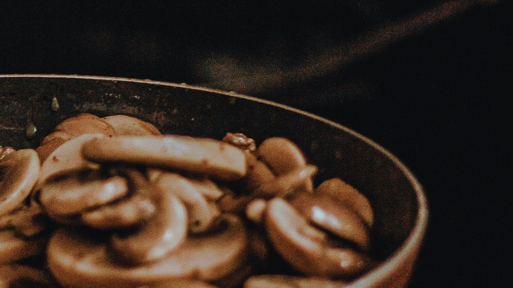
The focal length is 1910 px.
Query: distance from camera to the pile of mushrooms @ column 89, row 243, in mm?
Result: Roughly 587 mm
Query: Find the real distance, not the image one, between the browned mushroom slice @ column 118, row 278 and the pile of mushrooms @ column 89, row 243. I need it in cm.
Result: Roughly 2.3 cm
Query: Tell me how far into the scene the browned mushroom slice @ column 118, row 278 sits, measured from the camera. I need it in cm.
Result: Roughly 56.7 cm
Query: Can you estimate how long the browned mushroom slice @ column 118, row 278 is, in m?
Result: Roughly 0.060 m
